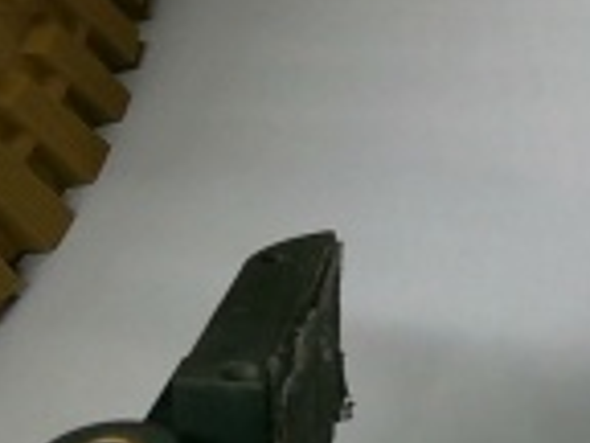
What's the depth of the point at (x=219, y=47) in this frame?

21.2 centimetres

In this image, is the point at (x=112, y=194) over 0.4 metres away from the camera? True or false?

false

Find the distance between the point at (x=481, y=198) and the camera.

15.8 centimetres

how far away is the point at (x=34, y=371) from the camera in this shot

16.6 centimetres

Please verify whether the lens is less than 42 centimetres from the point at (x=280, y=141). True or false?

true

